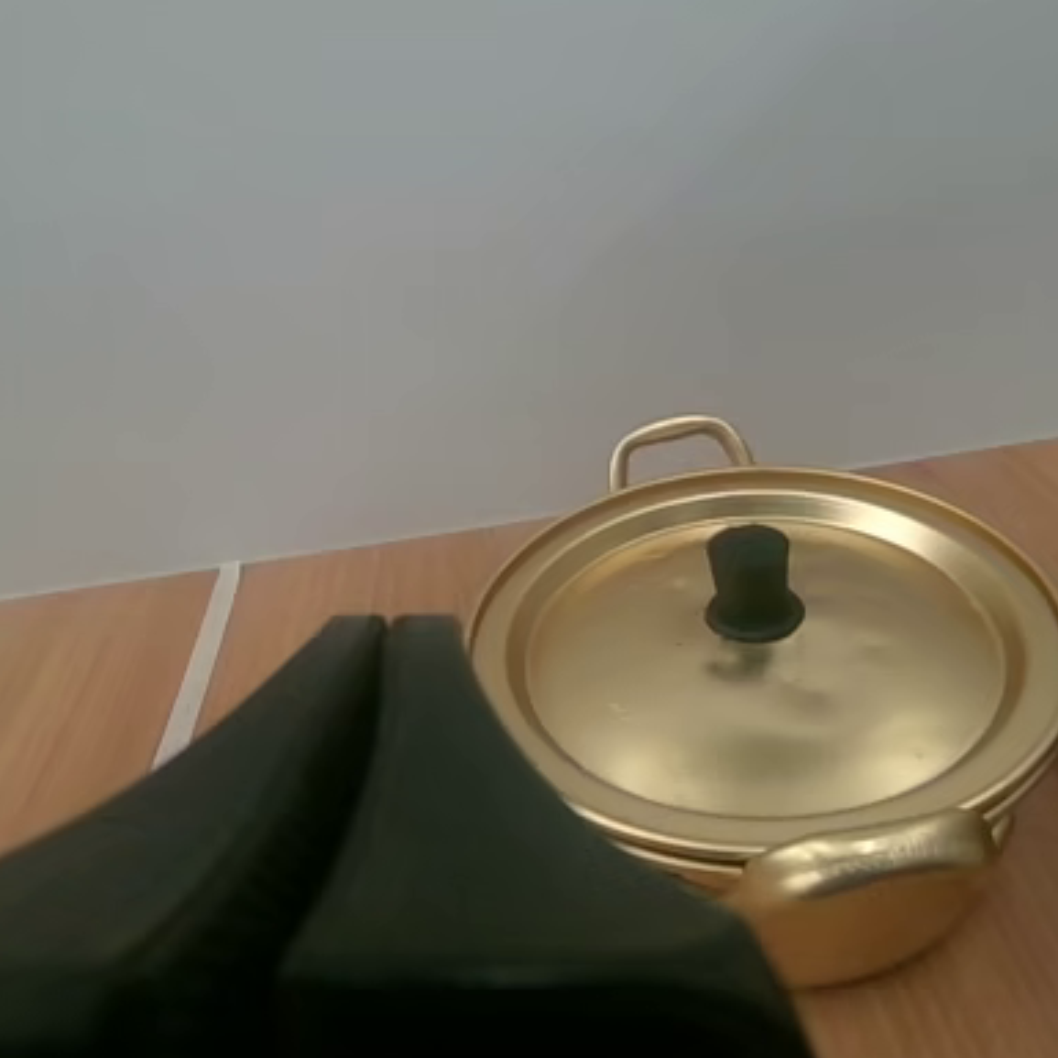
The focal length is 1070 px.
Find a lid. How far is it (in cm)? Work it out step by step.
Location: (746, 658)
Edges: (502, 569), (1045, 766)
Size in the image = sqrt((1045 - 502)^2 + (766 - 569)^2) = 578 px
True size ≈ 16.8 cm
Depth = focal length * true size / size in the image = 1070 * 16.8 / 578 = 31.1 cm
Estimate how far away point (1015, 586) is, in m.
0.306
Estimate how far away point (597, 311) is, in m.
0.483
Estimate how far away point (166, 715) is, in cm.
43.0
